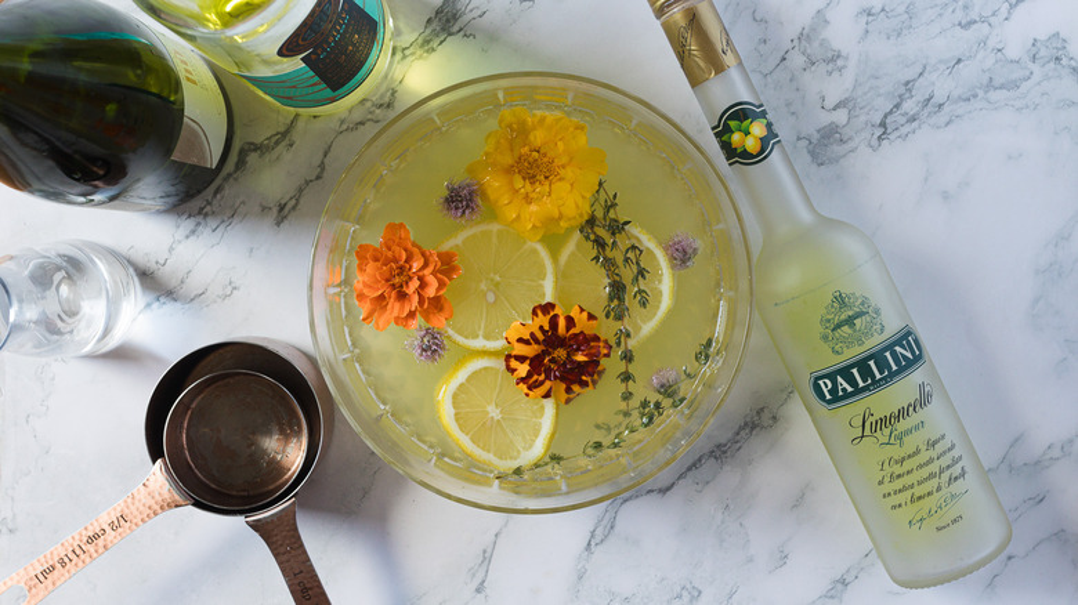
Q1. How long is the yellow liquid in bottle physically in mm? Leave out the unit.
A1. 176

Q2. For my lab report, what is the width of the yellow marigold flower at (x=538, y=171) in mm? Leave out the unit.
A2. 64

Q3. Compared to 100 millimeters, is the orange zinnia flower at (x=402, y=281) wider?
A3. no

Q4. need width of the yellow liquid in bottle
In mm, please. Leave out the unit.
A4. 62

Q5. what length is the thyme sprig at (x=615, y=271)
In mm, please. Leave out the unit.
A5. 110

Q6. Measured side to side, is the lemon slice at (x=495, y=283) larger than 30 millimeters?
A6. yes

Q7. Can you tell how far the yellow marigold flower at (x=538, y=171) is from the camera in mm? Leave out the unit.
A7. 434

